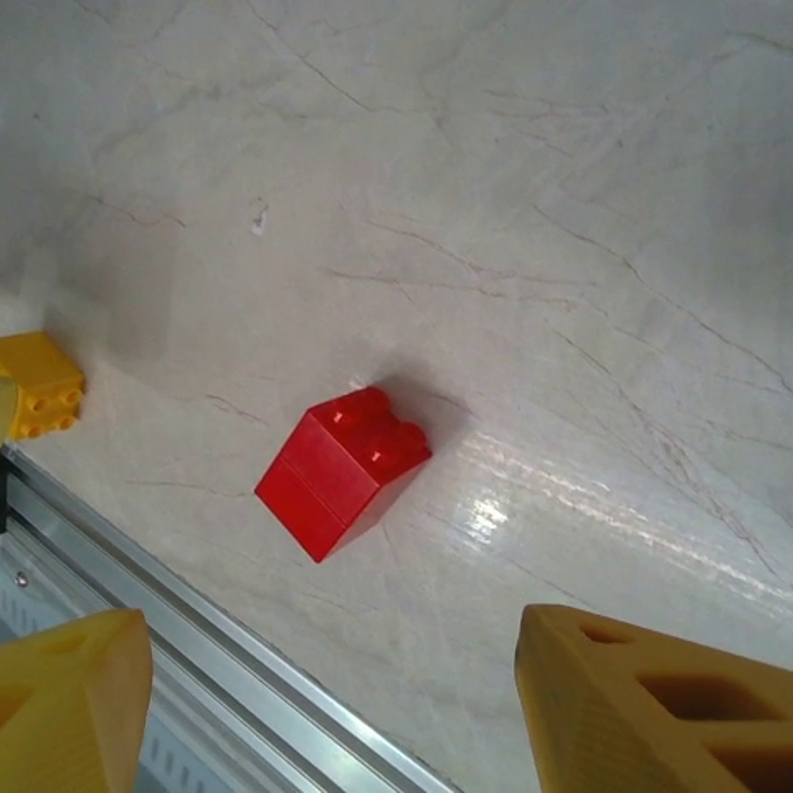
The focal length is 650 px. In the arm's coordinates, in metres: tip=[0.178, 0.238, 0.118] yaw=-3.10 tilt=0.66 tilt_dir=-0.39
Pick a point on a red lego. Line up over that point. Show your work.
Red lego: pixel (349, 458)
Spot straight below the gripper: (555, 458)
Error right in the image ≈ -0.048 m
Error up in the image ≈ 0.000 m
Image right, in the arm's axes = (cos(yaw), sin(yaw)) = (cos(-3.10), sin(-3.10)) = (-0.999, -0.042)
Image up, in the arm's axes = (-sin(yaw), cos(yaw)) = (0.042, -0.999)
Move = error right × image right + error up × image up = -0.048 × (-0.999, -0.042) + 0.000 × (0.042, -0.999) = (0.048, 0.002) m
Target = tip + move = (0.178, 0.238) + (0.048, 0.002) = (0.226, 0.240) m
Distance to move = √(0.048² + 0.002²) = 0.048 m
Lined up before the move (within 0.02 m)? 0.048 ≥ 0.02, so no
